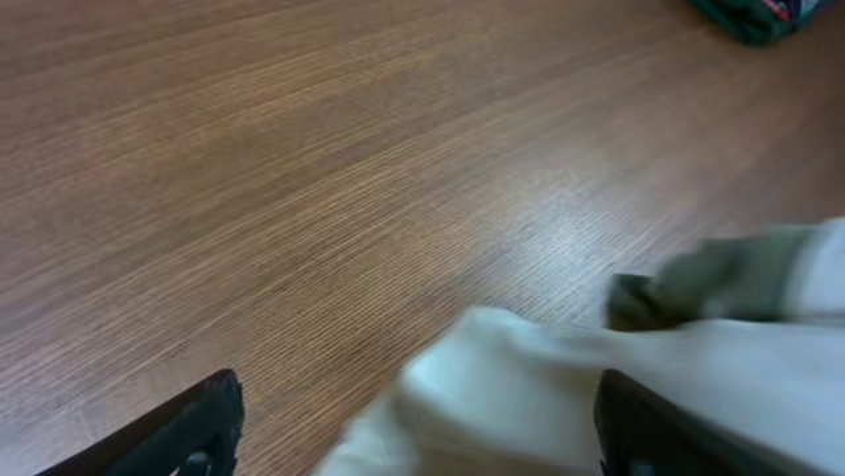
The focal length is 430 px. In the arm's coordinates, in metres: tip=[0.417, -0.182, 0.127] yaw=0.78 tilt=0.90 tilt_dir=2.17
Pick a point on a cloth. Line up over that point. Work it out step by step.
Cloth: at (482, 411)
Spot straight below the gripper: (357, 414)
Offset right in the image ≈ 0.061 m
Offset up in the image ≈ 0.002 m
Image right, in the arm's axes = (cos(yaw), sin(yaw)) = (cos(0.78), sin(0.78)) = (0.711, 0.703)
Image up, in the arm's axes = (-sin(yaw), cos(yaw)) = (-0.703, 0.711)
Move = offset right × image right + offset up × image up = 0.061 × (0.711, 0.703) + 0.002 × (-0.703, 0.711) = (0.042, 0.044) m
New position = tip + move = (0.417, -0.182) + (0.042, 0.044) = (0.459, -0.138) m
Distance to move = √(0.042² + 0.044²) = 0.061 m
Lined up already (within 0.02 m)? 0.061 ≥ 0.02, so no
